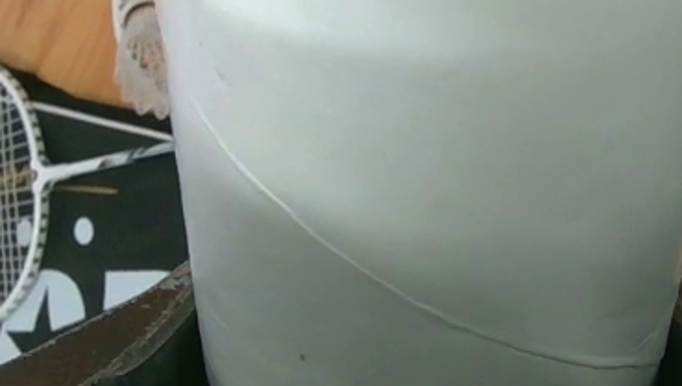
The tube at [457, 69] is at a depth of 67 mm.
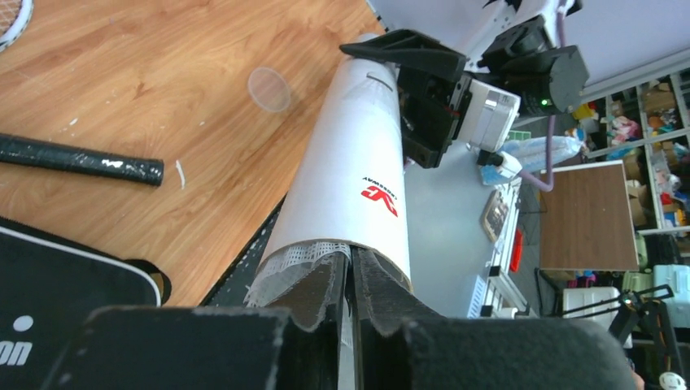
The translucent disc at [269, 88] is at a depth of 504 mm.
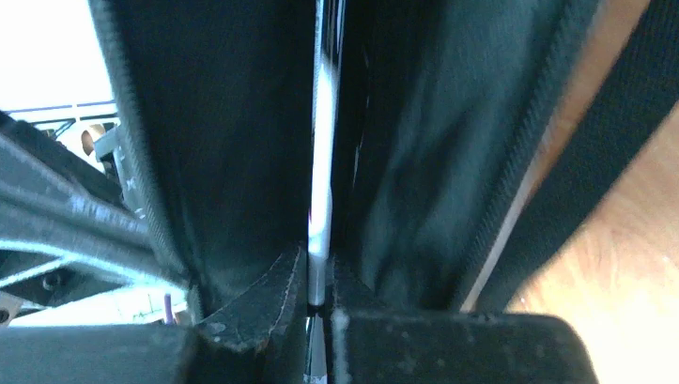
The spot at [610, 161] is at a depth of 138 mm.
